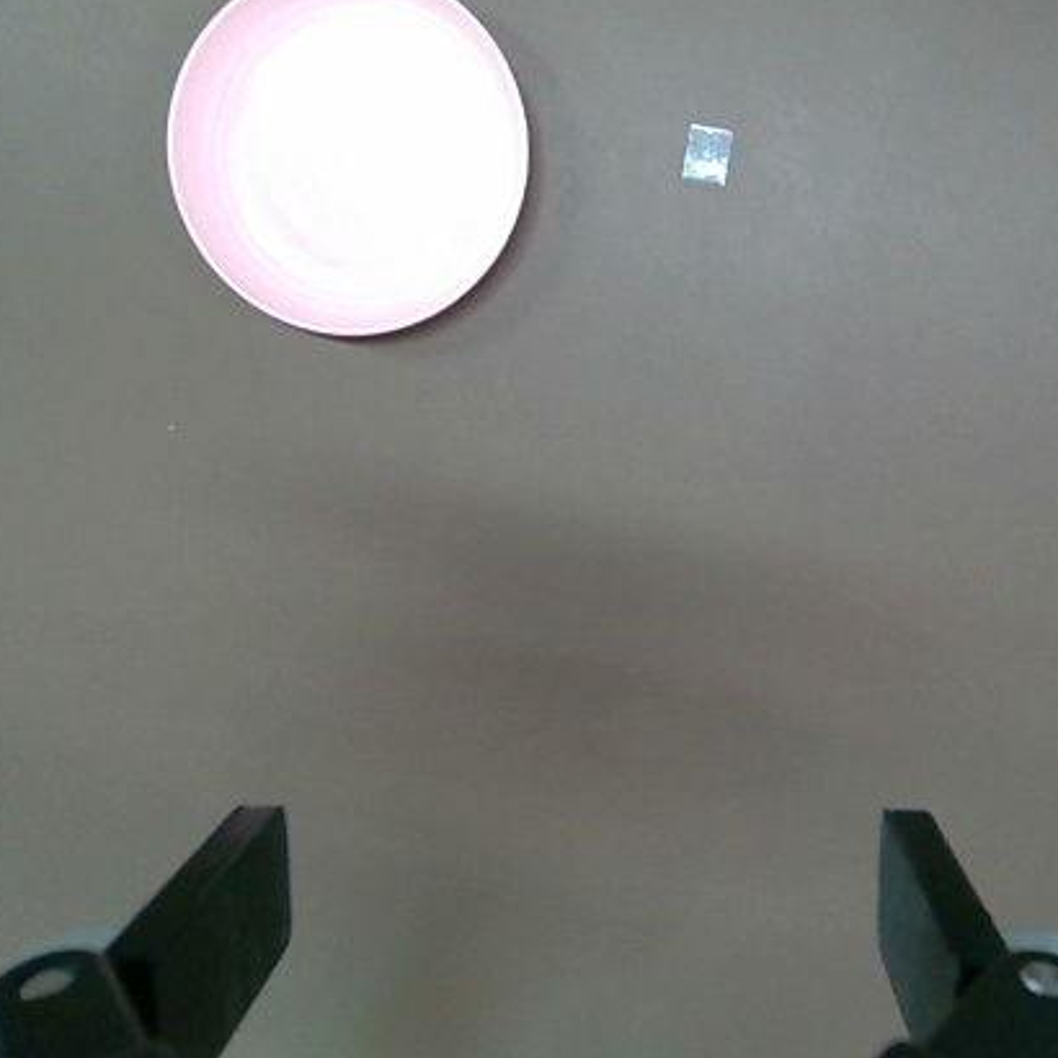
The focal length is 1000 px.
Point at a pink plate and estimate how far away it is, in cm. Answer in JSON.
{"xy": [347, 125], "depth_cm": 55.4}
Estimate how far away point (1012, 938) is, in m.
0.600
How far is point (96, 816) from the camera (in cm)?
61.8
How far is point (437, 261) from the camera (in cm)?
55.9
